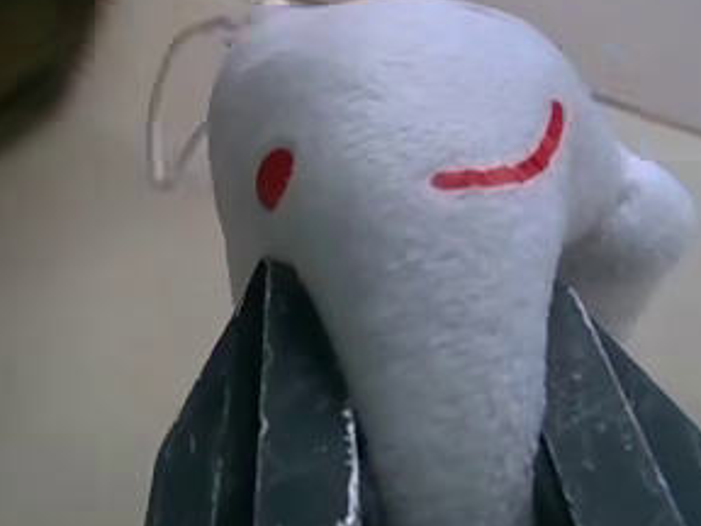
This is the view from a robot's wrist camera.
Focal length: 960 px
Q1. What distance separates point (344, 103) from the camera?
A1. 7.9 centimetres

Q2. Calculate the distance from point (677, 424) to the white toy at (402, 210).
A2. 2.4 centimetres

Q3. Along the viewing direction, how far away is the white toy at (402, 210)?
A3. 7.2 centimetres

Q4. Is the separation between point (488, 166) and the camera under 5.7 centimetres?
A4. No

Q5. Based on this photo, what's the distance between point (687, 451) and point (344, 103)?
A5. 3.7 centimetres

